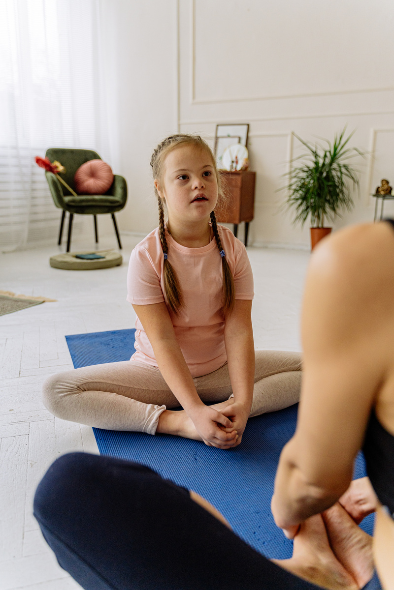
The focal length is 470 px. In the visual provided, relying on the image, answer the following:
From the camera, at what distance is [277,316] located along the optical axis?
2176 mm

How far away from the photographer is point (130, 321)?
208 centimetres

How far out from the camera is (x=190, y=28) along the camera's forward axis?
13.8 feet

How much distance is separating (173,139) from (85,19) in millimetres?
4065

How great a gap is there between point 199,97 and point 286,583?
4.44 m

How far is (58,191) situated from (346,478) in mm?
3548

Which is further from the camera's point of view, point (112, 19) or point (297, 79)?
point (112, 19)

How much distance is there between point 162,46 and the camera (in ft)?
14.5

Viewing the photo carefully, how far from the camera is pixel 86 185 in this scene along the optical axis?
397 centimetres

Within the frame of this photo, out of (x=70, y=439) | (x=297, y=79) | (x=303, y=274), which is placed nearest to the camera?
(x=70, y=439)

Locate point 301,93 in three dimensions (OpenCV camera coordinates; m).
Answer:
(0.86, -1.67, 3.87)

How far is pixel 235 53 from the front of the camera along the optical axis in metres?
4.07

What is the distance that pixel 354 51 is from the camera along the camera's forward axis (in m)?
3.60

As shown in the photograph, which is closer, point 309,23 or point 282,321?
point 282,321

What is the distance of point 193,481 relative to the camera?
97 centimetres

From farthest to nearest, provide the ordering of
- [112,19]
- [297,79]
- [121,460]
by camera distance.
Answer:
[112,19] → [297,79] → [121,460]

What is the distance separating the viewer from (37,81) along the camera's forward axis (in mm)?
3953

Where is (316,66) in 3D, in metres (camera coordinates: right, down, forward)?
(0.96, -1.84, 3.76)

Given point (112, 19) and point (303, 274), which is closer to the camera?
point (303, 274)

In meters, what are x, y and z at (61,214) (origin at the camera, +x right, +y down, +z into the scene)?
(-1.30, -0.77, 4.48)

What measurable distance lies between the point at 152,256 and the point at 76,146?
375 centimetres

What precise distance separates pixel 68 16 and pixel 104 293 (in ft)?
9.87

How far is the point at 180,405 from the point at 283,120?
11.1 ft
